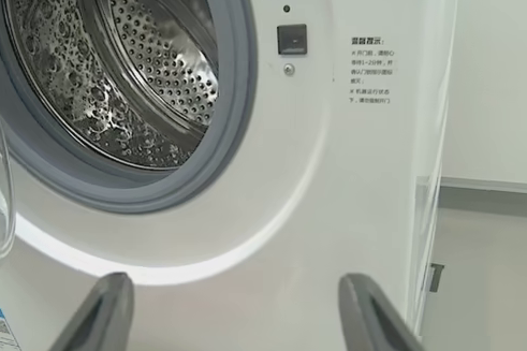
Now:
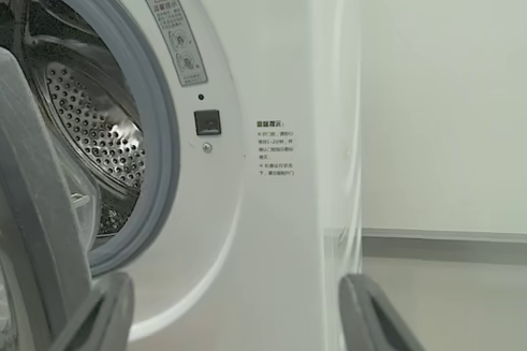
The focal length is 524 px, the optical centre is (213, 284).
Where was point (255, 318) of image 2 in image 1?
[328, 264]
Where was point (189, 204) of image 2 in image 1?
[264, 134]
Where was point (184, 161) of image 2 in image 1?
[261, 84]
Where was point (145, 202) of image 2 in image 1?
[215, 130]
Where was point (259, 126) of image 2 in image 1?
[354, 43]
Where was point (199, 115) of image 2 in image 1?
[282, 30]
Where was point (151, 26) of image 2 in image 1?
out of view
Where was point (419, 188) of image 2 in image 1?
[508, 135]
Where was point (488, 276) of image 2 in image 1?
out of view
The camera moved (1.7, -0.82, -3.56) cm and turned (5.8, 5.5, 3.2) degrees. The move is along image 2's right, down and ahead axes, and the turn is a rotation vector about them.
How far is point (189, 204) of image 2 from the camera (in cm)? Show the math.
In image 1: (264, 134)
Lens distortion: small
With the camera's turn undone = (264, 134) rotated by (-5.8, -5.5, -3.2) degrees = (206, 189)
Shift in x = 206 - 189 = 17 px
Pixels from centre = 206 - 213 = -7 px
Depth = (focal length × move right - pixels from centre × move ahead) / shift = (524 × 1.7 - (-7) × (-3.56)) / 17 = (890.8 - 24.92) / 17 = 865.88 / 17 = 50.9 cm
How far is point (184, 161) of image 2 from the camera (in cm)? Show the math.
In image 1: (261, 84)
Lens distortion: small
With the camera's turn undone = (261, 84) rotated by (-5.8, -5.5, -3.2) degrees = (200, 142)
Shift in y = 142 - 161 = -19 px
Pixels from centre = 142 - 284 = -142 px
Depth = (focal length × move down - pixels from centre × move ahead) / shift = (524 × (-0.82) - (-142) × (-3.56)) / (-19) = (-429.68 - 505.52) / (-19) = -935.2 / (-19) = 49.2 cm
